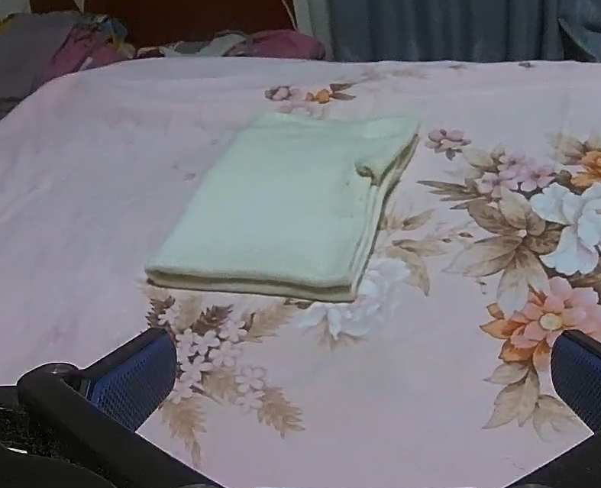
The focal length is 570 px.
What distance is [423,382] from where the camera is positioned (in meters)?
0.34

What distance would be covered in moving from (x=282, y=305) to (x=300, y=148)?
9.45 inches

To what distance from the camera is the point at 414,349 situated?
0.36 meters

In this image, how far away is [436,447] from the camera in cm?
28.9

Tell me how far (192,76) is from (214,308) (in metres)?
0.55

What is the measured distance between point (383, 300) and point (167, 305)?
17.4 cm

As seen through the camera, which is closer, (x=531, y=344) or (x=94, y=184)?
(x=531, y=344)

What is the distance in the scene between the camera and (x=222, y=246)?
0.49 meters

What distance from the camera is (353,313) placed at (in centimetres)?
40.7

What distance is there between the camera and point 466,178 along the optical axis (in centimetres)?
52.7

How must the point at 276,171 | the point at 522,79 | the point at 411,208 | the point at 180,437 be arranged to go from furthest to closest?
the point at 522,79 → the point at 276,171 → the point at 411,208 → the point at 180,437

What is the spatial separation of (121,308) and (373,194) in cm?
24.3

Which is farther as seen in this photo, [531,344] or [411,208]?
[411,208]

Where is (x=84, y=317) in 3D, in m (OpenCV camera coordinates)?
(-0.183, 0.063, 0.453)

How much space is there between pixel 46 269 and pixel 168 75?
482mm

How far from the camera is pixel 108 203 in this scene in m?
0.61

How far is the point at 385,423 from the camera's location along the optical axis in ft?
1.03

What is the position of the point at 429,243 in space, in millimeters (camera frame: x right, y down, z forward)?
(105, 0, 458)

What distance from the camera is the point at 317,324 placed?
15.91 inches

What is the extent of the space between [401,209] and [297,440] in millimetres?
253

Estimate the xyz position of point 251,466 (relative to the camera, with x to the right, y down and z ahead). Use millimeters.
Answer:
(-30, 127, 308)

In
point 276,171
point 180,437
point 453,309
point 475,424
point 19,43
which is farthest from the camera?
point 19,43

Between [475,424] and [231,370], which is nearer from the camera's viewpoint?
[475,424]
